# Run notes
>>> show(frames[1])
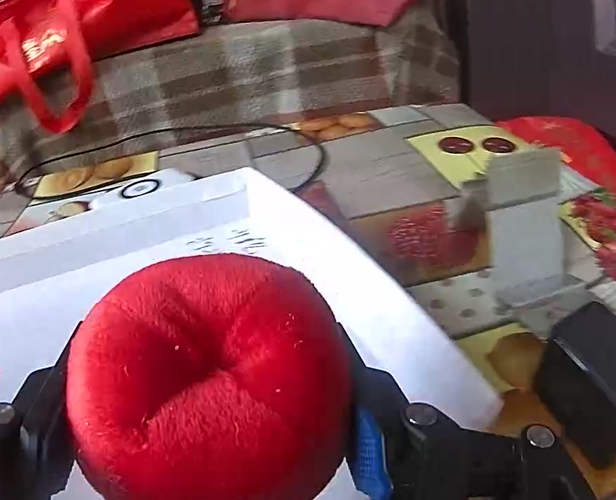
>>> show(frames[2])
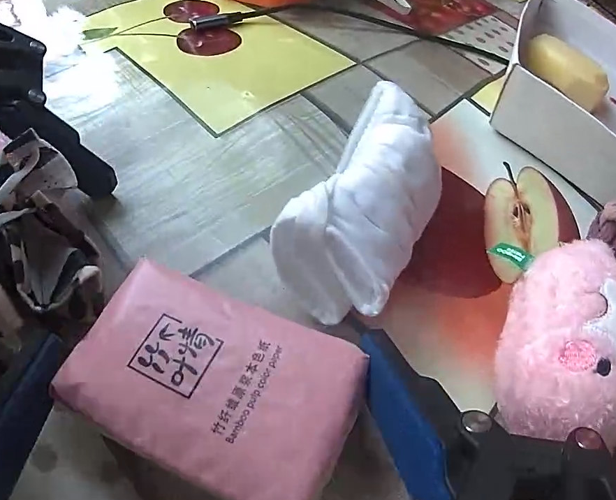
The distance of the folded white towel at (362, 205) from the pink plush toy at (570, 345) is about 72 millimetres.
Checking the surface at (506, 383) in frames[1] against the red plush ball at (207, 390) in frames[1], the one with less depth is the red plush ball at (207, 390) in frames[1].
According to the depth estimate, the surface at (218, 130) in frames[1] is 578 millimetres from the camera.
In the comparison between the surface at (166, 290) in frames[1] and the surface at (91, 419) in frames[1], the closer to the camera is the surface at (91, 419) in frames[1].
